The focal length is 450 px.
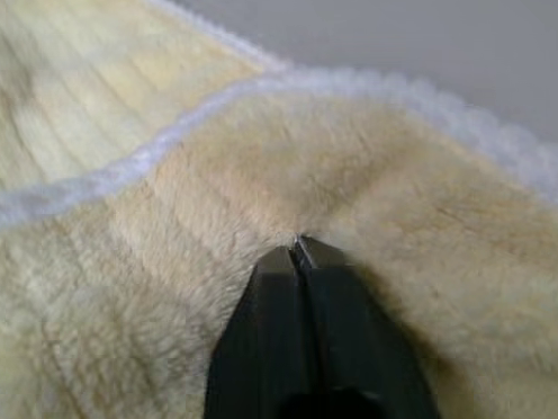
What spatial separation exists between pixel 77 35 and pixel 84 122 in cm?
6.9

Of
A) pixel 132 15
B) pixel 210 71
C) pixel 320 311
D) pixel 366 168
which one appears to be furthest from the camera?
pixel 132 15

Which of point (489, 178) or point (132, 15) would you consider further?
point (132, 15)

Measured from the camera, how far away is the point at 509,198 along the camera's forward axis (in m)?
0.09

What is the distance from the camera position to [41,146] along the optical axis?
0.413 ft

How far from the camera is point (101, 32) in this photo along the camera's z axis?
0.18 m

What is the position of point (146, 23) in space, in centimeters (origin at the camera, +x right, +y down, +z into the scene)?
(-5.2, -7.4, 17.7)

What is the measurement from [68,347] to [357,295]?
0.174 ft

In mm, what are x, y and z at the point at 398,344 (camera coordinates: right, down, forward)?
(17, 20, 65)

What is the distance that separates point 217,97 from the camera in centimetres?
12.0

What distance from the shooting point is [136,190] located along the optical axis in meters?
0.10

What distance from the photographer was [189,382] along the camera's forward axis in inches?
2.96

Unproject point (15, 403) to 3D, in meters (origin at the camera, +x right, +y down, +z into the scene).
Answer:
(-0.046, 0.034, 0.072)

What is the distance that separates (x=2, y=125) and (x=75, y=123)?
0.03 m

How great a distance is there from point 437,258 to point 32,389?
0.08m

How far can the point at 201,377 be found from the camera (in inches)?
2.97

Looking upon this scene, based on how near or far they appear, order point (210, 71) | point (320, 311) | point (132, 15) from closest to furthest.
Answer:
1. point (320, 311)
2. point (210, 71)
3. point (132, 15)

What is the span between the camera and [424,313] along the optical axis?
0.257ft

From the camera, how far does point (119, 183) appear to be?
0.351ft

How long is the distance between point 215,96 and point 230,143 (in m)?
0.02

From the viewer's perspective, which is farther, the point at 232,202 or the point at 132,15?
the point at 132,15

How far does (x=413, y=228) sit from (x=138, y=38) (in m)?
0.13
